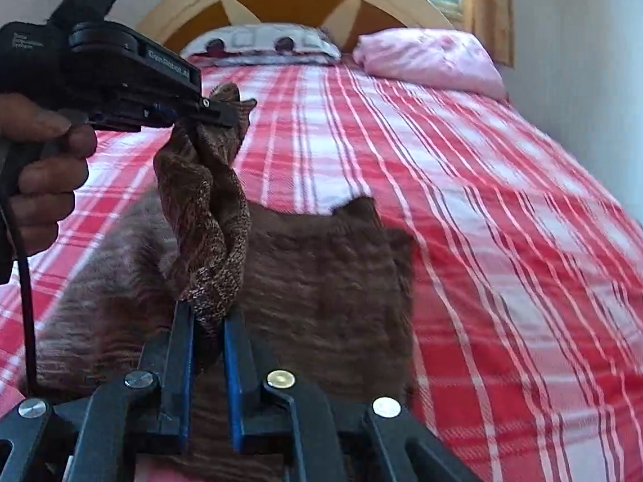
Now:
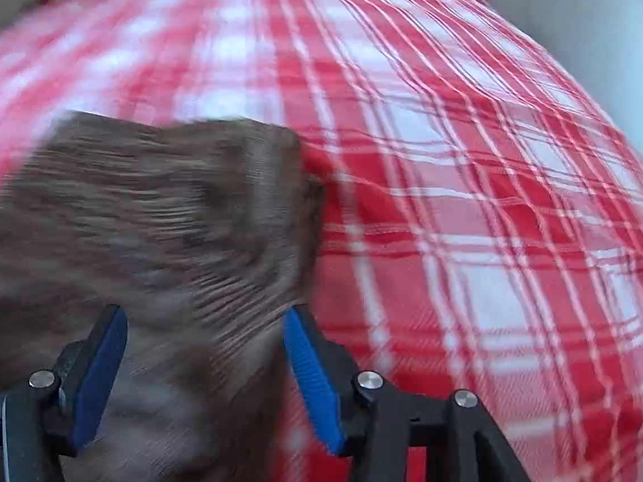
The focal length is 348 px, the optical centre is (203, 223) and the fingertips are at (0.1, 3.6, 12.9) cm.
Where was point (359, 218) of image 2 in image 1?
[433, 263]
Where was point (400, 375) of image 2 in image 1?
[475, 346]
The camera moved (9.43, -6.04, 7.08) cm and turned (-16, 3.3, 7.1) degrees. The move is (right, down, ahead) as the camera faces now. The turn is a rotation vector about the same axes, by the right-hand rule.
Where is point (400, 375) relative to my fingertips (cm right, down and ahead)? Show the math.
Match in image 1: (475, 346)
Lens distortion: noticeable, but triangulation still works here
Without the rotation = (475, 346) rotated by (16, -3.3, -7.1) degrees = (440, 212)
Parallax in y = 212 - 375 = -163 px
Pixels from centre = 212 - 223 = -11 px
Depth = (focal length * move down - pixels from centre * move ahead) / parallax = (348 * (-6.04) - (-11) * 7.08) / (-163) = (-2101.92 - (-77.88)) / (-163) = -2024.04 / (-163) = 12.4 cm
Right of the camera: about 8.7 cm
Down from the camera: about 6.7 cm
From the fingertips = (right, down, depth) - fingertips = (8.7, 6.7, 12.4) - (0.1, 3.6, 12.9) = (8.6, 3.1, -0.5) cm
Would closing now pinch that exact spot? no
